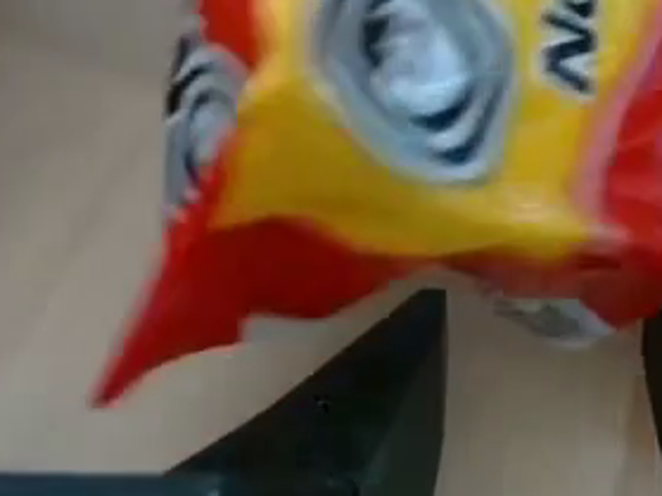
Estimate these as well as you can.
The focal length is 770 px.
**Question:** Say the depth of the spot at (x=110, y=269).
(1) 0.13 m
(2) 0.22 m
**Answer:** 1

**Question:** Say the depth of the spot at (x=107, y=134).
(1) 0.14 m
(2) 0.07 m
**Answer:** 1

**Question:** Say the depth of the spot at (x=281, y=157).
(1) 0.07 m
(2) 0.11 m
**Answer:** 1

